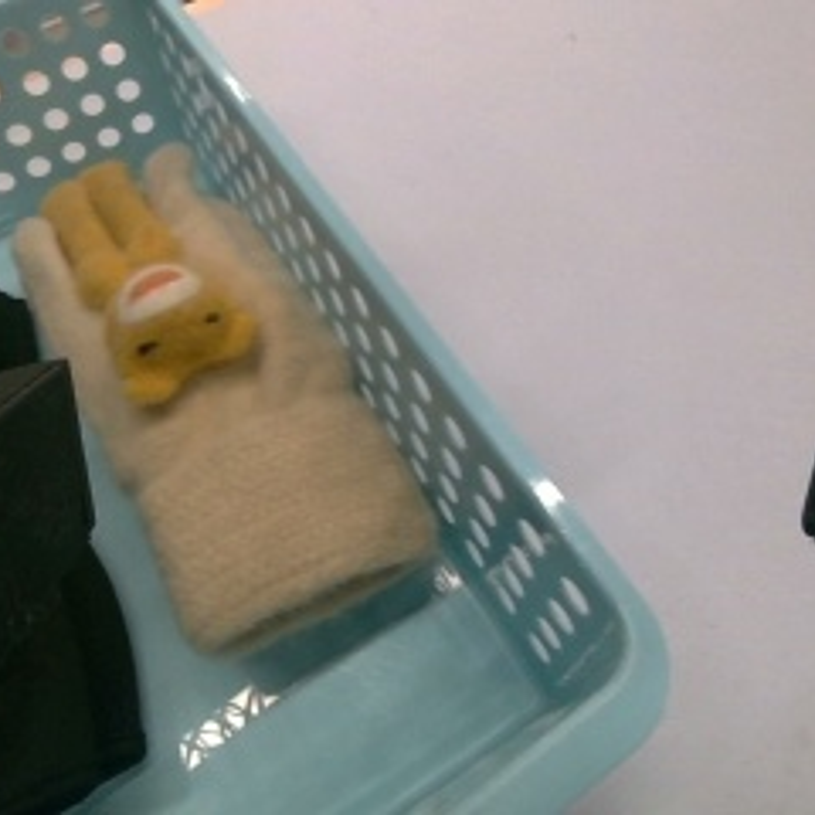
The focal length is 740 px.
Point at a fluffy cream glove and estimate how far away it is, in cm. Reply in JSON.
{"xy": [263, 473], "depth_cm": 19.3}
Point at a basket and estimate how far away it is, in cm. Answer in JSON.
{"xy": [466, 704], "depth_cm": 20.1}
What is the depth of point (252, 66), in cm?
35.0
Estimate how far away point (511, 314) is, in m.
0.271
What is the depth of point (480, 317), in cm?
27.1
